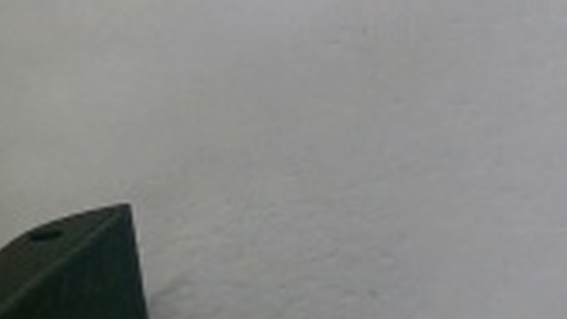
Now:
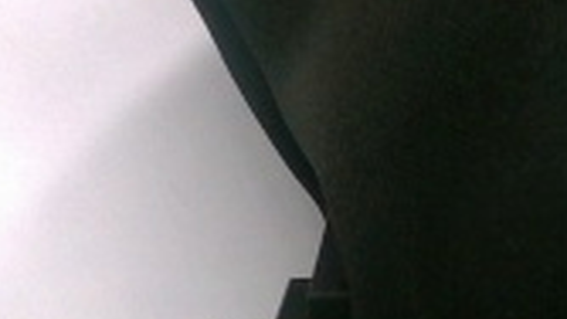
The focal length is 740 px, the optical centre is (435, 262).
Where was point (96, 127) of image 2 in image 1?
out of view
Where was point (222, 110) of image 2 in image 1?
out of view
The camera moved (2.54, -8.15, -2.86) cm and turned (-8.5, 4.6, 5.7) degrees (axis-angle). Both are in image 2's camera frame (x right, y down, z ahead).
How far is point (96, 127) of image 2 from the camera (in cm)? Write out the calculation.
Same point in image 1: out of view, so can't triangulate
Depth by eye ≈ 15.7 cm
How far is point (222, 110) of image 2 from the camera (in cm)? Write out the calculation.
Same point in image 1: out of view, so can't triangulate
Depth by eye ≈ 16.0 cm
